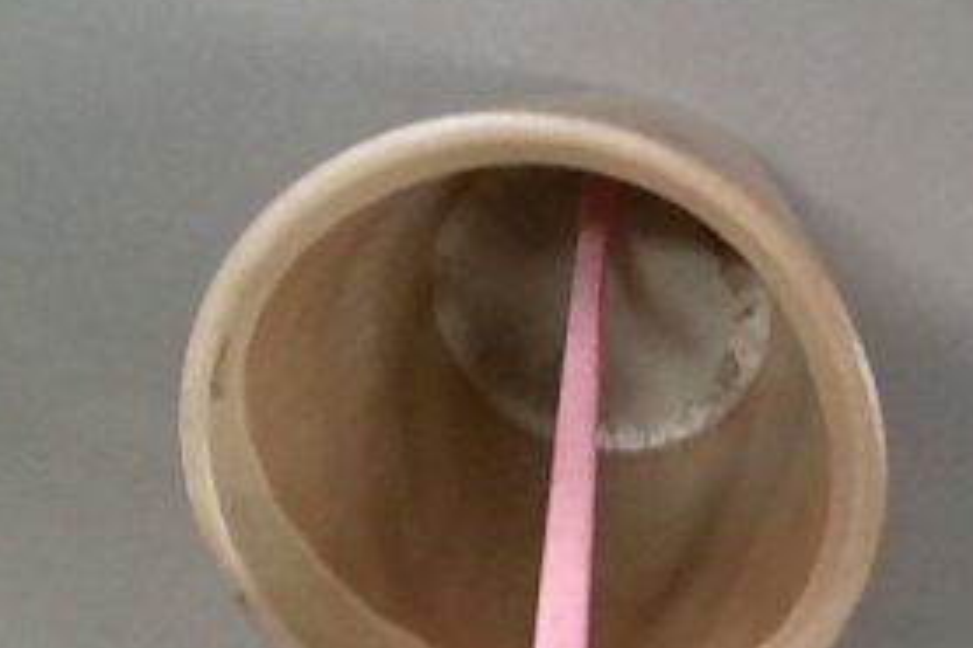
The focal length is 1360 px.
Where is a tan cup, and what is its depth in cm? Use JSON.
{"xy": [383, 324], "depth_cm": 22.0}
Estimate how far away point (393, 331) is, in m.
0.228
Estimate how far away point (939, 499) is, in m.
0.283
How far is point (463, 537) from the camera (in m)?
0.204
